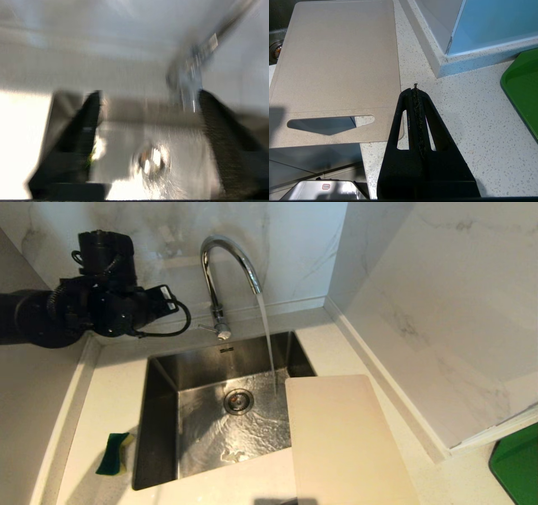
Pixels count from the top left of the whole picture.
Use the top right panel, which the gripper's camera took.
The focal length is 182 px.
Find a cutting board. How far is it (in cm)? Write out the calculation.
Location: (336, 69)
Edges: (273, 75), (398, 68)
Size in pixels = √((398 − 273)² + (75 − 68)²) = 125 px
Actual size ≈ 24.1 cm
Distance from the camera = focal length × actual size ÷ size in pixels = 182 × 24.1 ÷ 125 = 35.1 cm
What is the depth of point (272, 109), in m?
0.32
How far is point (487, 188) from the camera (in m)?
0.26
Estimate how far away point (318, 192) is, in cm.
82.5
